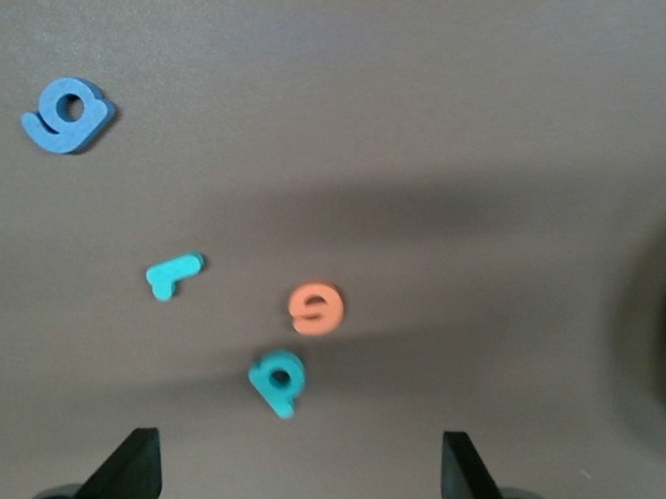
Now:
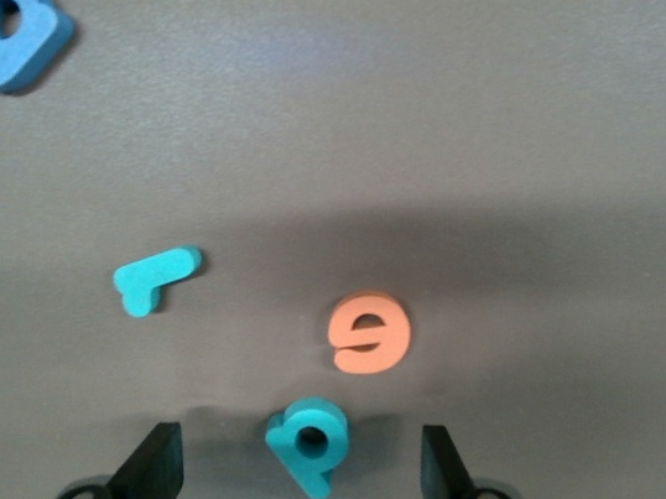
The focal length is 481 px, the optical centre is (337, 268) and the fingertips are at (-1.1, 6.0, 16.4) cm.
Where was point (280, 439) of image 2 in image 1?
[258, 378]
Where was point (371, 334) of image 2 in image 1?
[318, 309]
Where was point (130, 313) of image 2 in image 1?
[157, 298]
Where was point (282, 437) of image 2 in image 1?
[259, 376]
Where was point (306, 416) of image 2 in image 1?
[275, 362]
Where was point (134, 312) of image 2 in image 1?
[159, 297]
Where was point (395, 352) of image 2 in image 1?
[333, 321]
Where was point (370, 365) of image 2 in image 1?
[317, 329]
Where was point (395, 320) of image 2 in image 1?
[333, 299]
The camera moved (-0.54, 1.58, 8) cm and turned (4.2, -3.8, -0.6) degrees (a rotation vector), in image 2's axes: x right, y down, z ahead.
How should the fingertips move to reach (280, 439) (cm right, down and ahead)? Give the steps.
In image 1: (258, 378)
Lens distortion: small
Without the rotation = (258, 378) rotated by (-4.2, 3.8, 0.6) degrees = (288, 414)
Disparity in y = 414 − 439 = -25 px
Pixels from centre = 414 − 268 = 146 px
Depth = (focal length × move down − pixels from centre × move ahead) / disparity = (481 × 1.58 − 146 × 8) / (-25) = (759.98 − 1168) / (-25) = -408.02 / (-25) = 16.3 cm
Right of the camera = (x − centre x) × depth / focal length = (280 − 337) × 16.3 / 481 = -1.9 cm
Down from the camera = (y − centre y) × depth / focal length = (439 − 268) × 16.3 / 481 = 5.8 cm
Offset = (right, down, depth) − fingertips = (-1.9, 5.8, 16.3) − (-1.1, 6.0, 16.4) = (-0.8, -0.2, -0.1) cm
Between the fingers? yes
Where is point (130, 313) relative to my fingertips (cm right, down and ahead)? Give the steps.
In image 1: (157, 298)
Lens distortion: small
Without the rotation = (157, 298) rotated by (-4.2, 3.8, 0.6) degrees = (191, 331)
Disparity in x = 191 − 130 = 61 px
Pixels from centre = 191 − 337 = -146 px
Depth = (focal length × move right − pixels from centre × move ahead) / disparity = (481 × (-0.54) − (-146) × 8) / 61 = (-259.74 − (-1168)) / 61 = 908.26 / 61 = 14.9 cm
Right of the camera = (x − centre x) × depth / focal length = (130 − 337) × 14.9 / 481 = -6.4 cm
Down from the camera = (y − centre y) × depth / focal length = (313 − 268) × 14.9 / 481 = 1.4 cm
Offset = (right, down, depth) − fingertips = (-6.4, 1.4, 14.9) − (-1.1, 6.0, 16.4) = (-5.3, -4.6, -1.5) cm
Between the fingers? no
